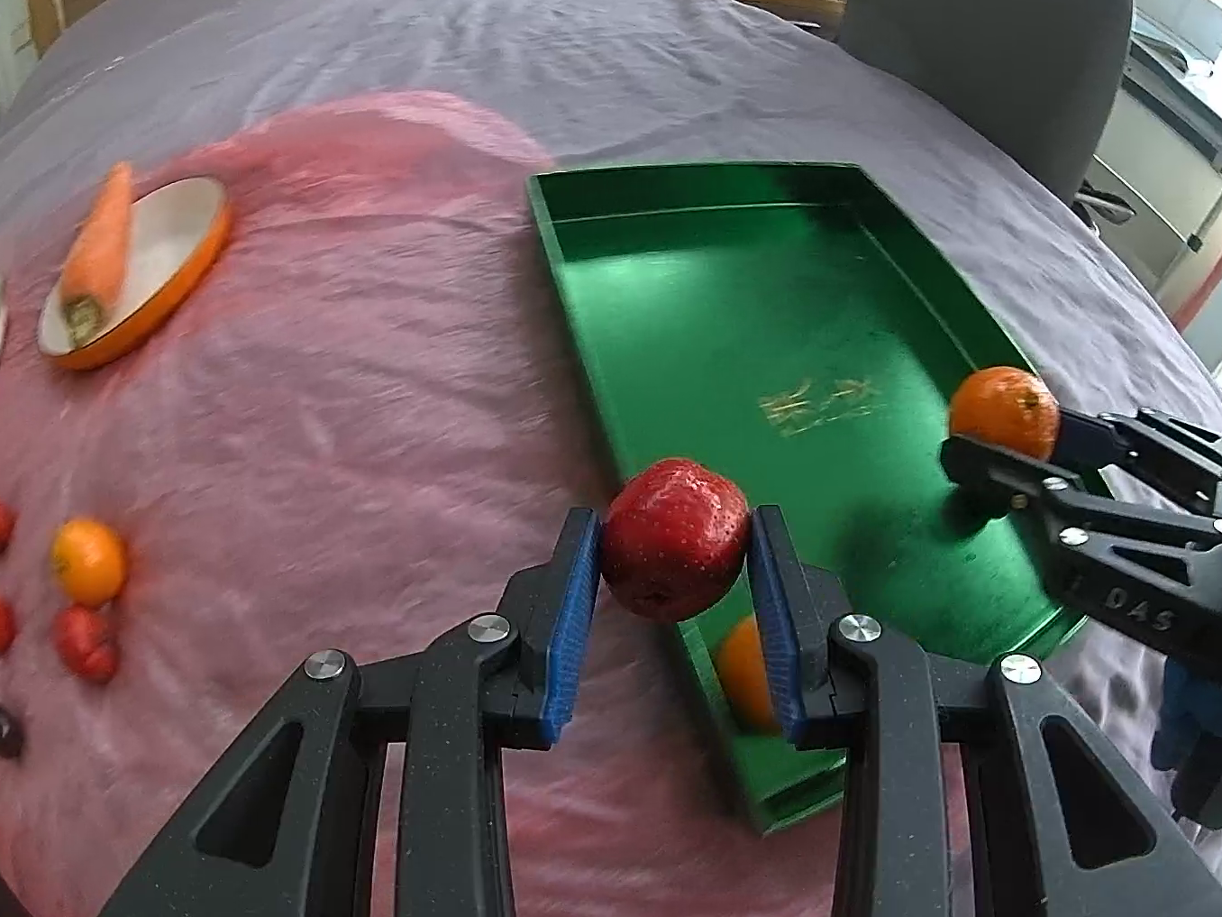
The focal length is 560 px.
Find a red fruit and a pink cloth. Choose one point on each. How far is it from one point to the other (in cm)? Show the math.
Red fruit: pixel (675, 549), depth ~ 10.6 cm
Pink cloth: pixel (323, 403), depth ~ 19.1 cm
Difference across the image ~ 14.1 cm
Depth difference = 19.1 - 10.6 = 8.5 cm
Distance = sqrt(difference across the image**2 + depth difference**2) = sqrt(14.1**2 + 8.5**2) = 16.5 cm
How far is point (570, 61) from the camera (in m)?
0.457
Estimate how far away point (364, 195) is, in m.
0.277
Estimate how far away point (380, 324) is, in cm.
22.0
